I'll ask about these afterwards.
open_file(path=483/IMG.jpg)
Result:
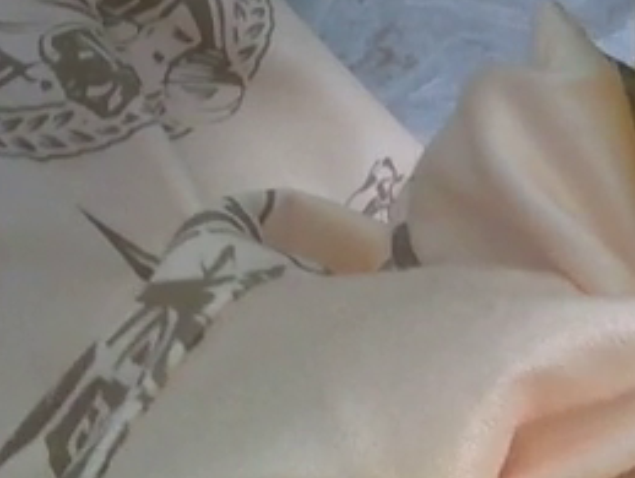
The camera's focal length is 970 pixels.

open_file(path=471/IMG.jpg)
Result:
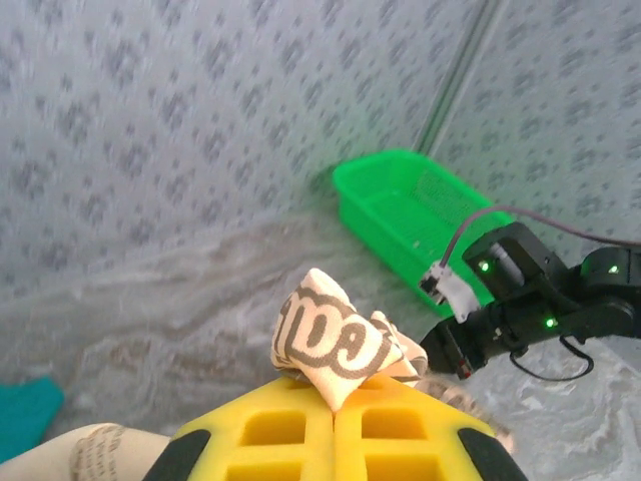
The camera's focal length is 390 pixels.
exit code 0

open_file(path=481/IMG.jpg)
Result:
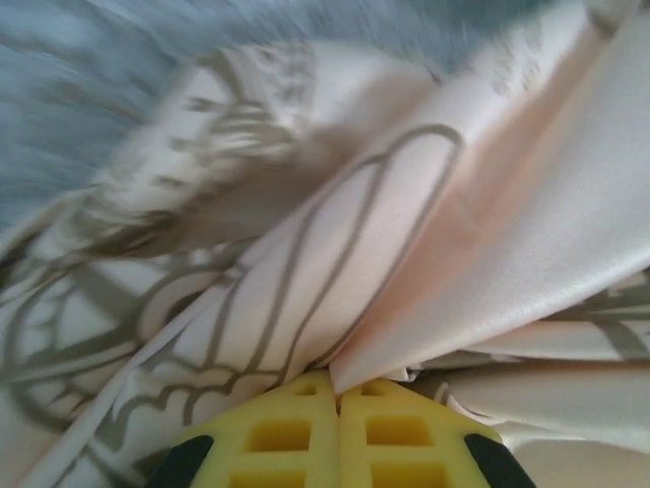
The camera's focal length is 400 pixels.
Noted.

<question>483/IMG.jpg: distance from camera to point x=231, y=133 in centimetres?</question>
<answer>23.8</answer>
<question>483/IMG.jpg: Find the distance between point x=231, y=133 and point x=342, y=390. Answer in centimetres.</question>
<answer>16.3</answer>
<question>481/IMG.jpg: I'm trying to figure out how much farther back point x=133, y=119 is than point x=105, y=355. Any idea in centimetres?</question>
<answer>2.6</answer>
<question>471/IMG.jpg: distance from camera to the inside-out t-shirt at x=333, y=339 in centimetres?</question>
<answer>7.2</answer>
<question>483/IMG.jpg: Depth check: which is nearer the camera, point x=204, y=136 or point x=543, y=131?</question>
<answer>point x=543, y=131</answer>
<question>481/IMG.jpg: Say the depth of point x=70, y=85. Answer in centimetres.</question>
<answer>10.6</answer>
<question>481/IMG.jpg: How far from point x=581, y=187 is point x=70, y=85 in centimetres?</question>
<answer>12.4</answer>
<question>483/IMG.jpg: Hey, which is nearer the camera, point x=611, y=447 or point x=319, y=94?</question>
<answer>point x=611, y=447</answer>
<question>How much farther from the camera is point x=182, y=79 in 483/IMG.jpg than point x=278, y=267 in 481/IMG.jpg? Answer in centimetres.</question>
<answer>16.8</answer>
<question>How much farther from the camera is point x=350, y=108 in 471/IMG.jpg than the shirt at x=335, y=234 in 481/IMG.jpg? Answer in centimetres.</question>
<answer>64.9</answer>
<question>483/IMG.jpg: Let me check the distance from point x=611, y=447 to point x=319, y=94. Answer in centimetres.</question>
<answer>17.2</answer>
